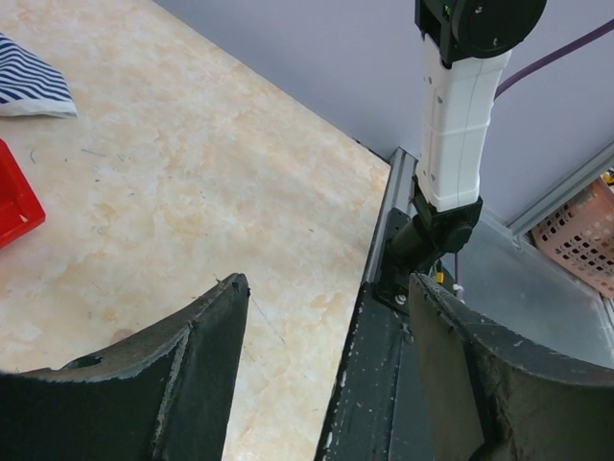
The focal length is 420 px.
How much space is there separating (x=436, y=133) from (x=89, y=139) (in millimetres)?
360

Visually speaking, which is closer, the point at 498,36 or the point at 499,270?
the point at 498,36

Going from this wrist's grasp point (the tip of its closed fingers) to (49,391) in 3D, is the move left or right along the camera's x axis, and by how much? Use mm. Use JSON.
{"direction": "left", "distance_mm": 35}

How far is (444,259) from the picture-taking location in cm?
66.0

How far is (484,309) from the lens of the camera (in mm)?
617

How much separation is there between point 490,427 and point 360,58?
0.750m

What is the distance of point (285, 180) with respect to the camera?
58.0cm

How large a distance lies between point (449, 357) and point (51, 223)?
37.7 cm

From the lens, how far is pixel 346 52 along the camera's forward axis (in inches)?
29.00

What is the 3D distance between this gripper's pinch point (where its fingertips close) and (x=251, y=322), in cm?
27.5

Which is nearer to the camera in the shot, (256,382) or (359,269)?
(256,382)

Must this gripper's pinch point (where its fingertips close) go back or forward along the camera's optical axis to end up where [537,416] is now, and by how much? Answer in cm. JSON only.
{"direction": "back", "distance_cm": 9.2}

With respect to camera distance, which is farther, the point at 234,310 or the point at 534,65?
the point at 534,65

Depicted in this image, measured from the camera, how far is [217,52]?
0.707 m

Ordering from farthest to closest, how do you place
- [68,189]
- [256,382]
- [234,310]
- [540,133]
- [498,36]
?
1. [540,133]
2. [68,189]
3. [256,382]
4. [498,36]
5. [234,310]

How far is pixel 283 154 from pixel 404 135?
30.4 cm

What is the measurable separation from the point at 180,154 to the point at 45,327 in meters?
0.256

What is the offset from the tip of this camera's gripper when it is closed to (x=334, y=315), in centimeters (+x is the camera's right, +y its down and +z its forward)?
(2.4, 7.6, 31.8)

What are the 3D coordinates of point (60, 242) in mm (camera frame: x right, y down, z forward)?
(-211, 10, 364)

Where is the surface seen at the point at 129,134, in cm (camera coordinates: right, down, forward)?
(-20.4, -11.0, 48.7)

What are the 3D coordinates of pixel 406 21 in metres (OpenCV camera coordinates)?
(0.166, -0.349, 0.682)

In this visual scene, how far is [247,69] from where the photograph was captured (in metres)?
0.726

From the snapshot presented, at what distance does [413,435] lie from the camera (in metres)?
0.407

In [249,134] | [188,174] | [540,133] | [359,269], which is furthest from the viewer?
[540,133]

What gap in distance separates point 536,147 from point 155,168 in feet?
2.183

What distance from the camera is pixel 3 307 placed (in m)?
0.312

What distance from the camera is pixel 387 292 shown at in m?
0.520
